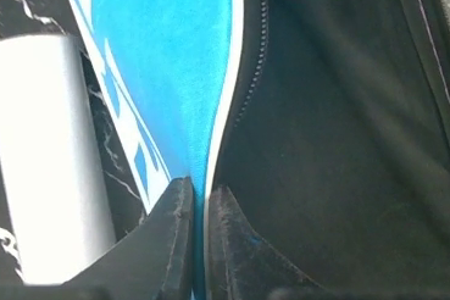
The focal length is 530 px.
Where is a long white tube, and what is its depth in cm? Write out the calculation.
Pixel: (37, 94)
Opposite edges: (0, 167), (97, 148)
Size in the image = sqrt((97 - 0)^2 + (167 - 148)^2) = 99 px
Actual size ≈ 6.3 cm
Distance = focal length * actual size / size in the image = 530 * 6.3 / 99 = 33.7 cm
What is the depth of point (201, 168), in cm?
13.6
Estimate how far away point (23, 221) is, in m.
0.334
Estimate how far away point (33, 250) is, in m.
0.331
